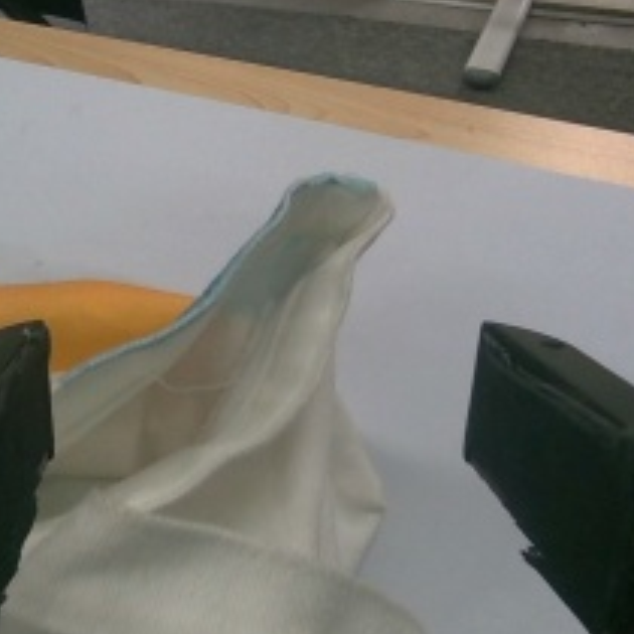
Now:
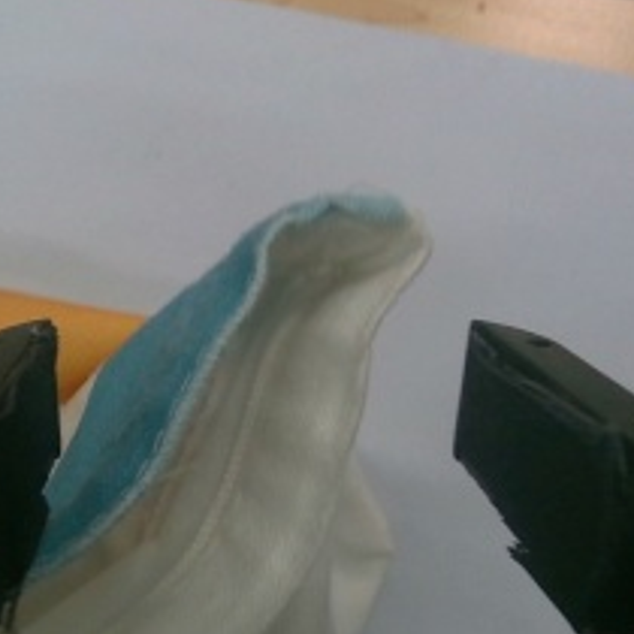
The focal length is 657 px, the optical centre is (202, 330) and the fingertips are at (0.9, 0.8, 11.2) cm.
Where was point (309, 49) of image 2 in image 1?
[333, 150]
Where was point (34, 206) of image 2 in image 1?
[114, 249]
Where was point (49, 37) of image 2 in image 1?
[131, 134]
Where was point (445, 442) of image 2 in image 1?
[456, 447]
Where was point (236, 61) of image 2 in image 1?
[275, 156]
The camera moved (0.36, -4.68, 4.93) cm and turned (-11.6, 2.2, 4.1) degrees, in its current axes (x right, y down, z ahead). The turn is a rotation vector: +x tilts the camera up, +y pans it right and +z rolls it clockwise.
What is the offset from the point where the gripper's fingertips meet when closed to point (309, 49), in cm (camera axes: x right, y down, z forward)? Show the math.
Same point in image 1: (333, 150)
Lens distortion: small
With the camera's turn undone = (333, 150) rotated by (11.6, -2.2, -4.1) degrees = (297, -11)
Shift in y = -11 − 49 = -60 px
Pixels from centre = -11 − 330 = -341 px
Depth = (focal length × move down − pixels from centre × move ahead) ÷ shift = (657 × (-4.68) − (-341) × 4.93) ÷ (-60) = (-3074.76 − (-1681.13)) ÷ (-60) = -1393.63 ÷ (-60) = 23.2 cm
Right of the camera = (x − centre x) × depth ÷ focal length = (309 − 202) × 23.2 ÷ 657 = 3.8 cm
Down from the camera = (y − centre y) × depth ÷ focal length = (49 − 330) × 23.2 ÷ 657 = -9.9 cm
From the fingertips = (right, down, depth) − fingertips = (3.8, -9.9, 23.2) − (0.9, 0.8, 11.2) = (2.9, -10.7, 12.0) cm
Between the fingers? no
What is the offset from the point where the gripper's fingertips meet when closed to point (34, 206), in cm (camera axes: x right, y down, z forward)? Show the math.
Same point in image 1: (114, 249)
Lens distortion: small
With the camera's turn undone = (114, 249) rotated by (11.6, -2.2, -4.1) degrees = (73, 116)
Shift in y = 116 − 206 = -90 px
Pixels from centre = 116 − 330 = -214 px
Depth = (focal length × move down − pixels from centre × move ahead) ÷ shift = (657 × (-4.68) − (-214) × 4.93) ÷ (-90) = (-3074.76 − (-1055.02)) ÷ (-90) = -2019.74 ÷ (-90) = 22.4 cm
Right of the camera = (x − centre x) × depth ÷ focal length = (34 − 202) × 22.4 ÷ 657 = -5.7 cm
Down from the camera = (y − centre y) × depth ÷ focal length = (206 − 330) × 22.4 ÷ 657 = -4.2 cm
From the fingertips = (right, down, depth) − fingertips = (-5.7, -4.2, 22.4) − (0.9, 0.8, 11.2) = (-6.6, -5.0, 11.2) cm
Between the fingers? no
